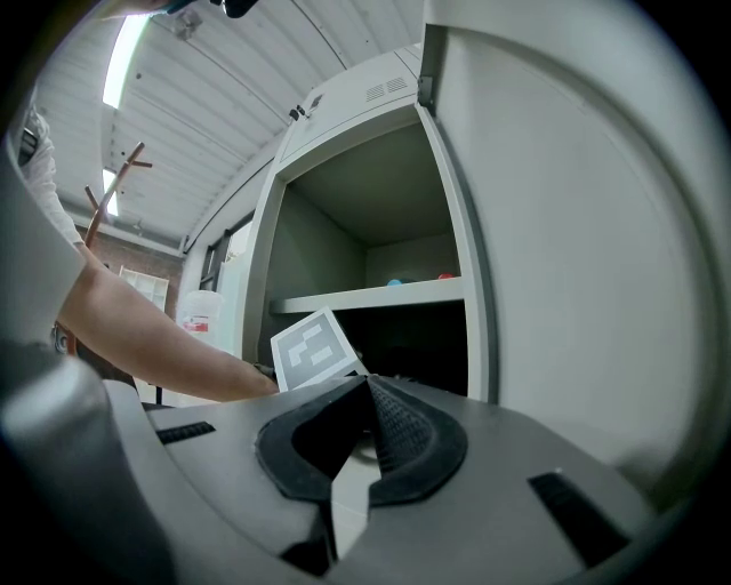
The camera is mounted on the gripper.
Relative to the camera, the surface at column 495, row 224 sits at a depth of 0.083m.
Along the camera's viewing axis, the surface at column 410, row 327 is 0.499m out.
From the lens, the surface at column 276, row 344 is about 0.136m away.
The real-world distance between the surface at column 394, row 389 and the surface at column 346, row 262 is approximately 0.420m.
